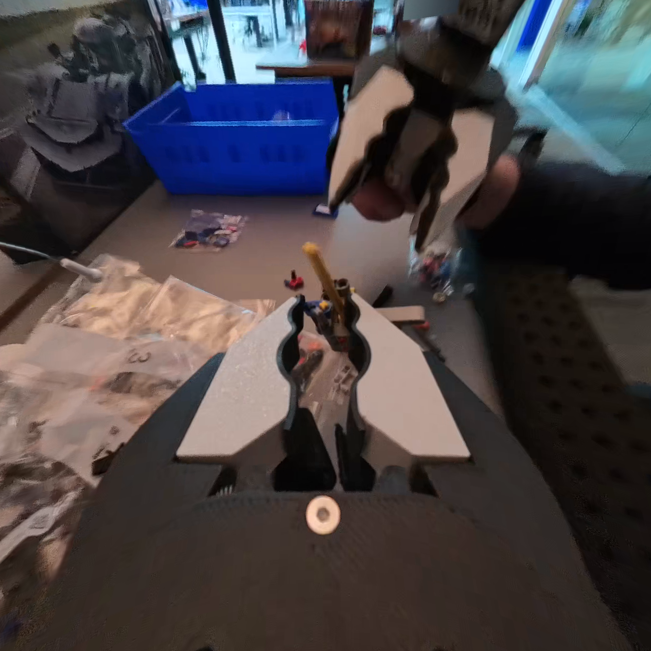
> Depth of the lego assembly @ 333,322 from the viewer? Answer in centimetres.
14.0
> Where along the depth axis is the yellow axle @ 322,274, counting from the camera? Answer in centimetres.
11.5
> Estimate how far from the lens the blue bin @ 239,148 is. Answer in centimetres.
38.8
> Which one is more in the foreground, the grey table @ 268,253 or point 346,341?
point 346,341
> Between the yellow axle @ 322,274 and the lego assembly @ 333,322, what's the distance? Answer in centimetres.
3.2
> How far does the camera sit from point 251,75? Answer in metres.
3.377
